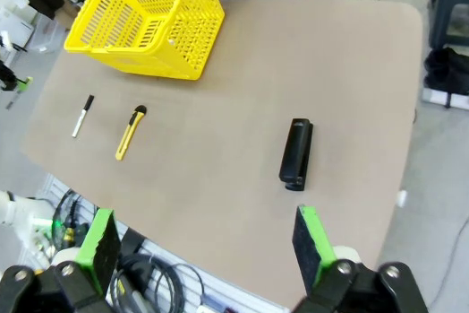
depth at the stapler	50.0 centimeters
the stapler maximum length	12.2 centimeters
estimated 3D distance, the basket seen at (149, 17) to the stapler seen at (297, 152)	61.6 centimeters
